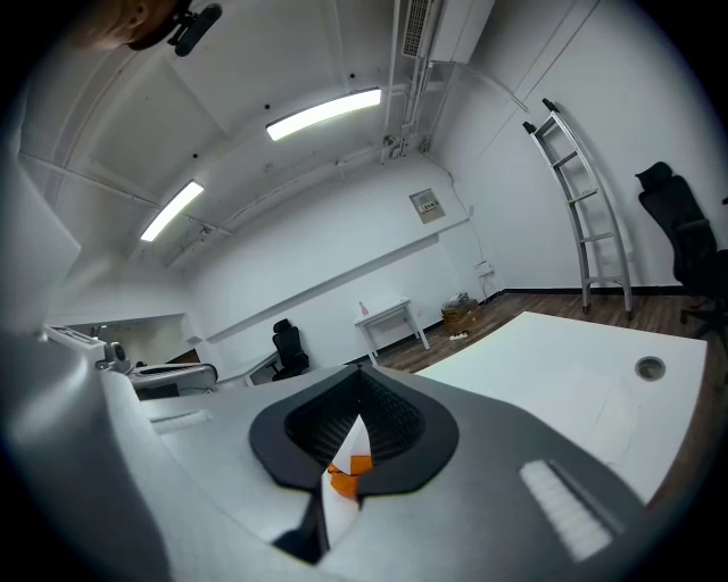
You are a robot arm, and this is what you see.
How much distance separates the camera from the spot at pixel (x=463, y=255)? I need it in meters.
2.441 m.
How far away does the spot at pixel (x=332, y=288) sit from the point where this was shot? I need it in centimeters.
253.9 cm.
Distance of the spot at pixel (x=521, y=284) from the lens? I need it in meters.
1.925 m.
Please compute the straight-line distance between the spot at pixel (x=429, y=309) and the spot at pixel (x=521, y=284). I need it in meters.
1.406 m.
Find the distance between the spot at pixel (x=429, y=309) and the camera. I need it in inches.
98.2 in.
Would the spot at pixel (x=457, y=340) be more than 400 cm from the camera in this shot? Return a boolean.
False
